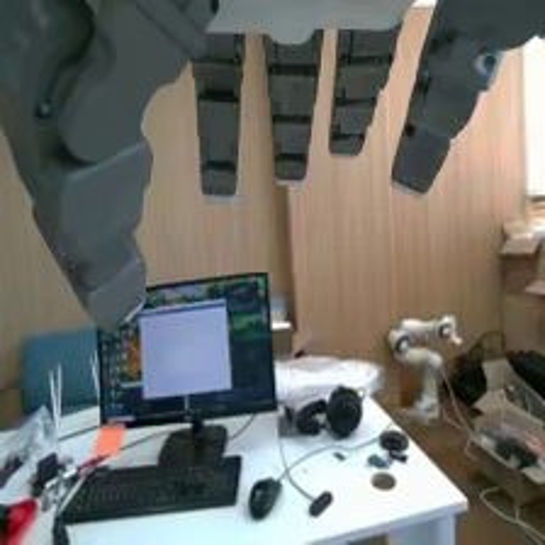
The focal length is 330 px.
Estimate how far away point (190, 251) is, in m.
2.643
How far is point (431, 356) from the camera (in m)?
2.585
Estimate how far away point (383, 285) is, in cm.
273.4
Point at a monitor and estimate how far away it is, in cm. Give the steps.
Location: (188, 354)
Endpoints: (100, 357), (272, 345)
Apparent size = √((272 − 100)² + (357 − 345)²) = 172 px
Real size ≈ 53.5 cm
Distance from the camera = focal length × real size / apparent size = 330 × 53.5 / 172 = 102.6 cm
